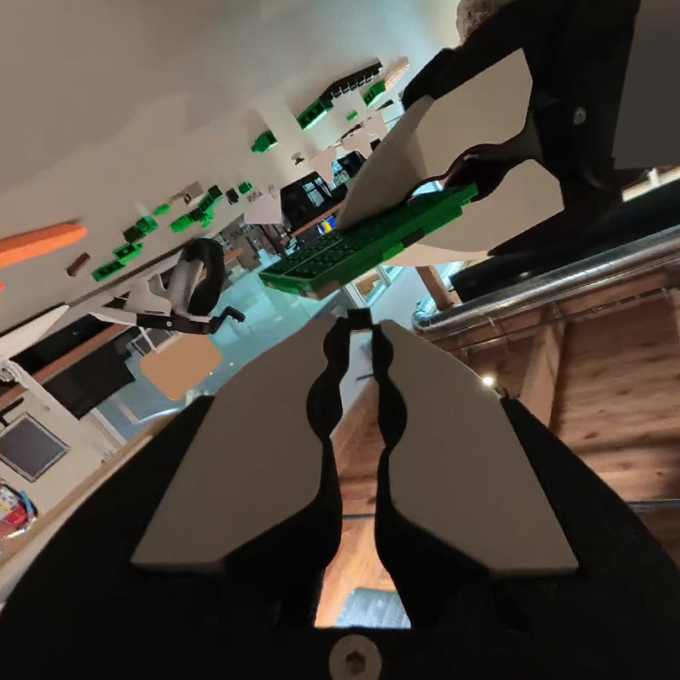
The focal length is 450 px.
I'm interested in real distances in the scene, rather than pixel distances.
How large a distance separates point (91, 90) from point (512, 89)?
0.140m

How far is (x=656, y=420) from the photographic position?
3.300m

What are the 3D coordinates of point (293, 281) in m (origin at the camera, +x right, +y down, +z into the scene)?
(-0.014, -0.018, 0.142)

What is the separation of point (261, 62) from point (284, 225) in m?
3.899

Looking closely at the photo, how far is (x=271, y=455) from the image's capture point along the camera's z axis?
80 mm

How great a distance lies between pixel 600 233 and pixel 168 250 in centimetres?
511.8

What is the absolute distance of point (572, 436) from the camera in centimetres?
369.0

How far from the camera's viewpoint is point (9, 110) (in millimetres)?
110

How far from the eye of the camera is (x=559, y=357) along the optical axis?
4.686 m

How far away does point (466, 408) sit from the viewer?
0.295ft

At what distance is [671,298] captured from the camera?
4048 mm

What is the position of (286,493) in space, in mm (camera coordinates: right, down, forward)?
(-8, 26, 72)

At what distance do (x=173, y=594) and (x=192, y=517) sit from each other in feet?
0.038

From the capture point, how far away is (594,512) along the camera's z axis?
6.8cm

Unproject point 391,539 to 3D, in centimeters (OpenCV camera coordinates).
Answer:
(0.9, 3.2, 6.9)

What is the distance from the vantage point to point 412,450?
0.264 feet
